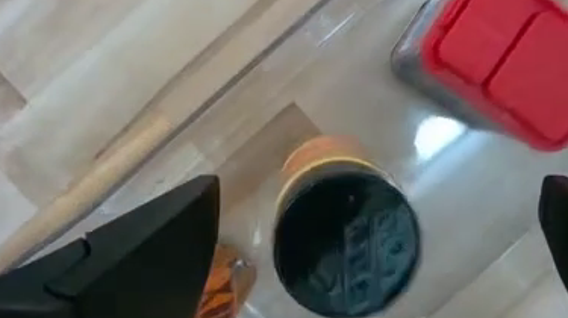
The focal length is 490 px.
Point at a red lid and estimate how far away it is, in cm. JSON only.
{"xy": [511, 50], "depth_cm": 17.4}
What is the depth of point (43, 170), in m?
0.25
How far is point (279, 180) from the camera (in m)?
0.26
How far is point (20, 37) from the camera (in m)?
0.24
